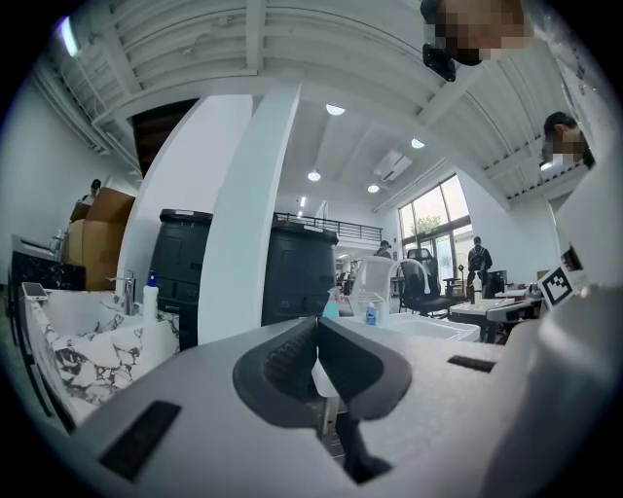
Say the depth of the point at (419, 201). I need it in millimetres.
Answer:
Close to 5090 millimetres.
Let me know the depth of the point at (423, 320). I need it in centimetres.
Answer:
63.8 centimetres.
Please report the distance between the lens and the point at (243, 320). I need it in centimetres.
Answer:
It's about 45.6 centimetres away.
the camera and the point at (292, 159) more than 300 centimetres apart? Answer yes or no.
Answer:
Yes
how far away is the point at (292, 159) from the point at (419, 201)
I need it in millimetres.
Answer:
5333 millimetres or so.
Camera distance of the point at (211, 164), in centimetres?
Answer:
142.4 centimetres from the camera.
